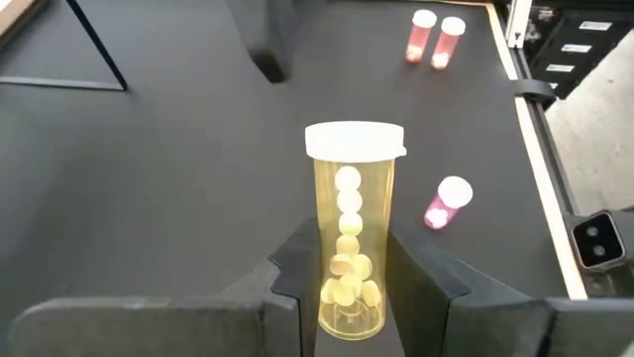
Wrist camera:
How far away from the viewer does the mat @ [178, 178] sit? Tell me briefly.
34.6 cm, roughly.
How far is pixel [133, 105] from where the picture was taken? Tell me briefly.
39.9 cm, roughly.
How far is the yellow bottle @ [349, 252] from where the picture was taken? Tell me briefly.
The depth is 9.3 cm.
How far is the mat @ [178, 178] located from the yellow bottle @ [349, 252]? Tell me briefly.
30.1 cm or so.
